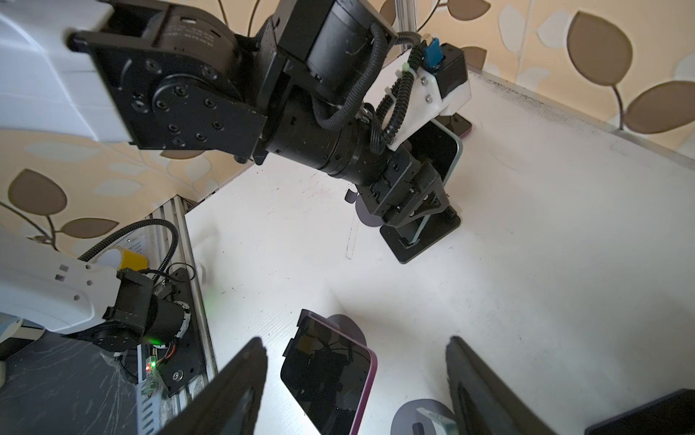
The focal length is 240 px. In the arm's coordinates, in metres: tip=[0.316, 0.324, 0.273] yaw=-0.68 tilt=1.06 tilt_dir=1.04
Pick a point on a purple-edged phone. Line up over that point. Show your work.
Purple-edged phone: pixel (329, 367)
Spot straight below the gripper: (408, 373)
Offset right in the picture ≈ -0.065 m
Offset up in the picture ≈ 0.001 m
Picture right, in the arm's axes = (cos(yaw), sin(yaw)) = (cos(-0.68), sin(-0.68)) = (0.778, -0.629)
Picture up, in the arm's axes = (-sin(yaw), cos(yaw)) = (0.629, 0.778)
Move = offset right × picture right + offset up × picture up = -0.065 × (0.778, -0.629) + 0.001 × (0.629, 0.778) = (-0.050, 0.042) m
Goal = tip + move = (0.316, 0.324) + (-0.050, 0.042) = (0.266, 0.366) m
Distance to move = √((-0.050)² + 0.042²) = 0.065 m
Lined up to begin with (within 0.02 m)? 0.065 ≥ 0.02, so no
